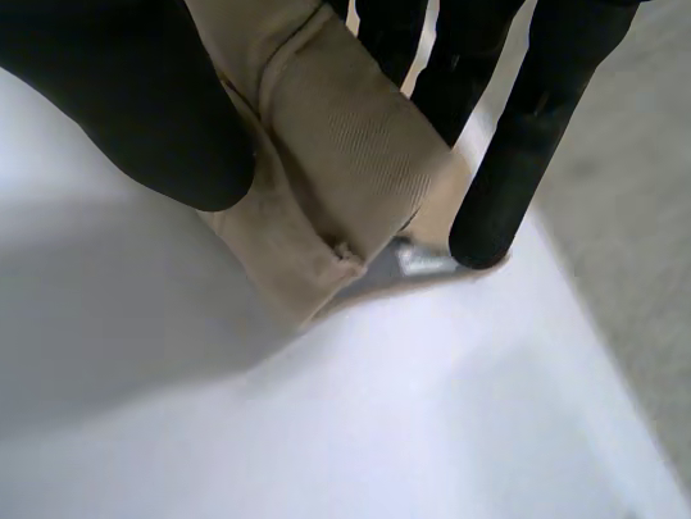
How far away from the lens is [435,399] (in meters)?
0.283

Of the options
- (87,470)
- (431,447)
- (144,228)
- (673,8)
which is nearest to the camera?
(87,470)

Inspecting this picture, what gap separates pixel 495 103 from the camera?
631 millimetres

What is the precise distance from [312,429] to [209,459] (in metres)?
0.051

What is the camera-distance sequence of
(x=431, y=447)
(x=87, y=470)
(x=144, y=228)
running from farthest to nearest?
(x=431, y=447)
(x=144, y=228)
(x=87, y=470)

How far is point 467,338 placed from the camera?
13.27 inches

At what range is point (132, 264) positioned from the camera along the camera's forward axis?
6.97 inches

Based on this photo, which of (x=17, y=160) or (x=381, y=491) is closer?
(x=17, y=160)

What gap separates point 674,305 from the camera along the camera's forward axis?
22.14 inches

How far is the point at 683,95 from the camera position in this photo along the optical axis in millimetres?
525

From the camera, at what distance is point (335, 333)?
0.242 metres

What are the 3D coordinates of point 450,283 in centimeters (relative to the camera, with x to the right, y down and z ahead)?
(7.2, 1.7, 35.0)

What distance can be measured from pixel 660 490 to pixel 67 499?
0.588 metres

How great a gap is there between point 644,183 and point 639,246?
6.9 cm

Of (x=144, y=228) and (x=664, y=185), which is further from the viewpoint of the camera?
(x=664, y=185)

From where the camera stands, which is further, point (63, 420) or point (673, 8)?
point (673, 8)

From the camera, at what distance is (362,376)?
24.5cm

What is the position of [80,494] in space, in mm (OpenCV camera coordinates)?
(-73, 65, 136)

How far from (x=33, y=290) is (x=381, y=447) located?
6.34 inches

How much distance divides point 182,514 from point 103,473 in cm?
2.9

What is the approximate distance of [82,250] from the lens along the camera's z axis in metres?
0.165

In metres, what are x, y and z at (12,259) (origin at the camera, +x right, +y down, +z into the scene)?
(-0.101, 0.000, 0.147)

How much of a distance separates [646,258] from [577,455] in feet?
0.897
